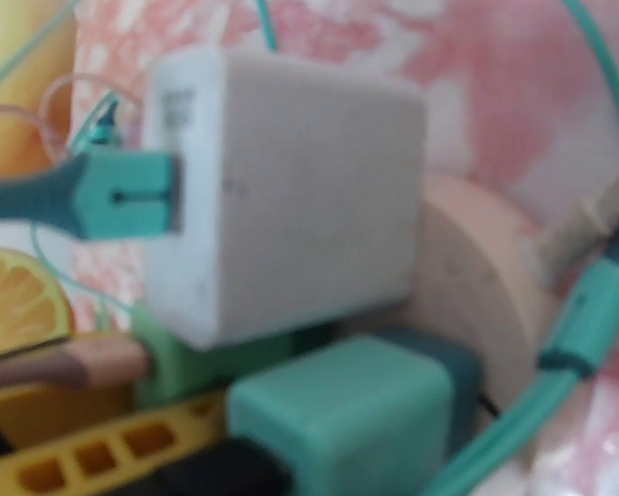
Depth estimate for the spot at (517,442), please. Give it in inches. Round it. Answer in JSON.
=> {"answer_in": 3}
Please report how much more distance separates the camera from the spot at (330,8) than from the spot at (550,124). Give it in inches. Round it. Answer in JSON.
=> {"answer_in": 2}
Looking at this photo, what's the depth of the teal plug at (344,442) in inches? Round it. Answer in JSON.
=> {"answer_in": 3}
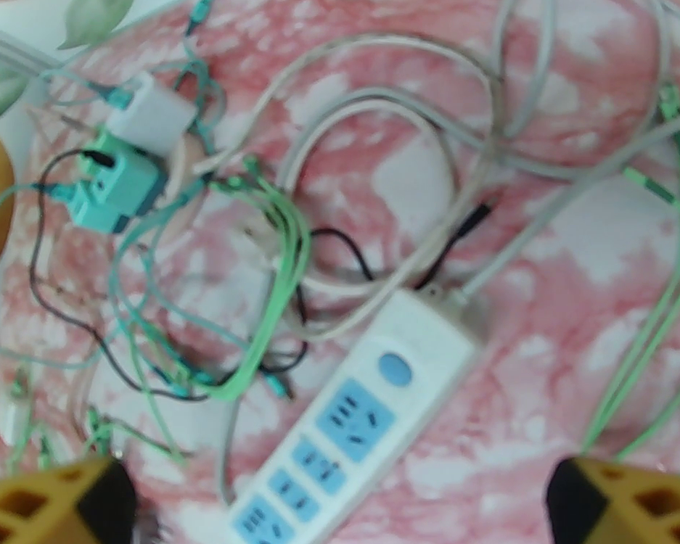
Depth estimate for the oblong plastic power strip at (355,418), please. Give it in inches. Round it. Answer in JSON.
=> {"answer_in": 9}
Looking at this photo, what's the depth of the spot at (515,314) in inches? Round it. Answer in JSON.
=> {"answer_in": 9}
